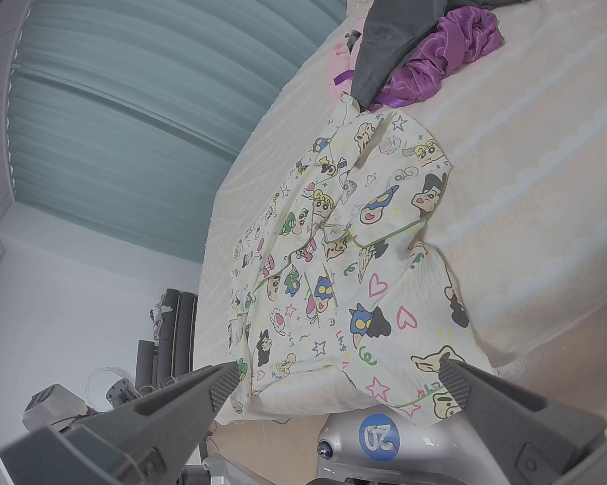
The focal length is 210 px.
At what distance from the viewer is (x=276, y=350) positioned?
1.114 ft

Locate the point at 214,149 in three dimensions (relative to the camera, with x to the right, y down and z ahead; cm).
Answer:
(-74.3, -76.9, 165.6)

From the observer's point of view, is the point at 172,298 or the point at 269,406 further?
the point at 172,298

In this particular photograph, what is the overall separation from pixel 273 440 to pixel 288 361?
3.397ft

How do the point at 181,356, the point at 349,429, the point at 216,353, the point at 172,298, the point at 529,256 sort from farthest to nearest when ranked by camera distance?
the point at 172,298, the point at 181,356, the point at 216,353, the point at 349,429, the point at 529,256

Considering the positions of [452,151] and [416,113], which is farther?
[416,113]

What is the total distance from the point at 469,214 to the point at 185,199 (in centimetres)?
225.3

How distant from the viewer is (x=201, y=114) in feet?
4.671

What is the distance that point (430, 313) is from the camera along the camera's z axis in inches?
5.96

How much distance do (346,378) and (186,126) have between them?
1901 millimetres

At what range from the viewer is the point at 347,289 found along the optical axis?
239 millimetres

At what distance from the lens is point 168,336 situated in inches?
75.97

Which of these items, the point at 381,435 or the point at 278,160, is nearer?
the point at 381,435

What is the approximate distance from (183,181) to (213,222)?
0.824 meters

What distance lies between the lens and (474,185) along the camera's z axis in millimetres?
163

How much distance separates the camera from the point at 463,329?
131 millimetres

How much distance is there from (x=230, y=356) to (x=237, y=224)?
46.5 centimetres

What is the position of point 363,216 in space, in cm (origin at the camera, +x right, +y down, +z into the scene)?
(6.6, -2.9, 22.8)

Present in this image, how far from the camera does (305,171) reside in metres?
0.430

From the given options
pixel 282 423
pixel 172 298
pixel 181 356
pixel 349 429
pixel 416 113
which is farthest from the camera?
pixel 172 298

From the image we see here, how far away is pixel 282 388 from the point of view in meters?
0.304

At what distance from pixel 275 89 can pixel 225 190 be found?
827 mm

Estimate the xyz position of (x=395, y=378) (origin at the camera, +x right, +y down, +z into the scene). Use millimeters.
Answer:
(86, 131, 168)
